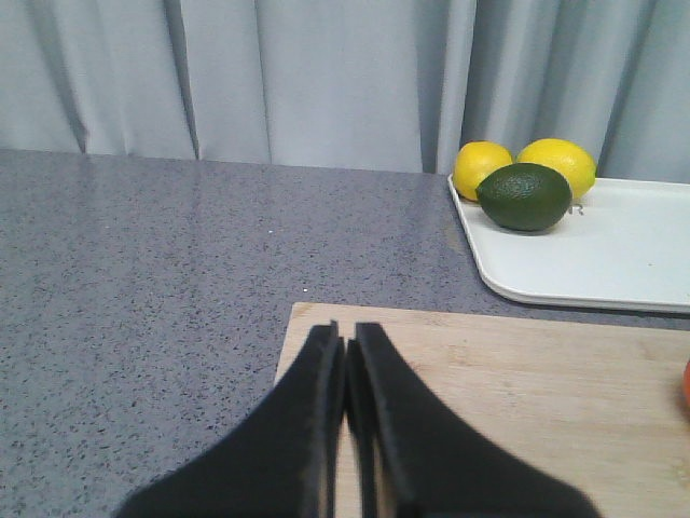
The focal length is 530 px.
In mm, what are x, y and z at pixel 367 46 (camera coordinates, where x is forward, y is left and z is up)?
(593, -24, 210)

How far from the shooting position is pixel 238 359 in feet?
1.118

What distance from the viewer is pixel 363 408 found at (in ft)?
0.316

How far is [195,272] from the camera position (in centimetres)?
43.0

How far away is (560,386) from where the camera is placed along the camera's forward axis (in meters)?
0.311

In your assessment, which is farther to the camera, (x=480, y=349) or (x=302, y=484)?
(x=480, y=349)

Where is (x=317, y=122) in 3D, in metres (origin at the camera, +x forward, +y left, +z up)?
(0.635, 0.034, 0.135)

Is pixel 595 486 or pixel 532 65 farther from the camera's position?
pixel 532 65

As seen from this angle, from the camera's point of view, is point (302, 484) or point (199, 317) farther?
point (199, 317)

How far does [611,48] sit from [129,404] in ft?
1.981

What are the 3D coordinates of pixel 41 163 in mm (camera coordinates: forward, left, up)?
(618, 353, 83)

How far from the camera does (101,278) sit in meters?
0.415

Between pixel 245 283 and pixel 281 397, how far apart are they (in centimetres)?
34.1

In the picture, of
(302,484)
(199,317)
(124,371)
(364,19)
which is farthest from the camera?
(364,19)

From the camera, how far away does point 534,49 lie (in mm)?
623

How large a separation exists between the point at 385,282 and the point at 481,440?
0.359 m

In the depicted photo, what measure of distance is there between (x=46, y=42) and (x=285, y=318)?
0.447m

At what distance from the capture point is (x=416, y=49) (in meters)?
0.598

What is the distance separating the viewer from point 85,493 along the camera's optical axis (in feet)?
0.831

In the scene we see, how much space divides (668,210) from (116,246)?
56.9 centimetres

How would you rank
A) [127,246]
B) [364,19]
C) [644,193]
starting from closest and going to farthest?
[127,246]
[364,19]
[644,193]

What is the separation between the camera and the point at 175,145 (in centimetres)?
64.3

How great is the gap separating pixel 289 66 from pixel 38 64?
28.1cm
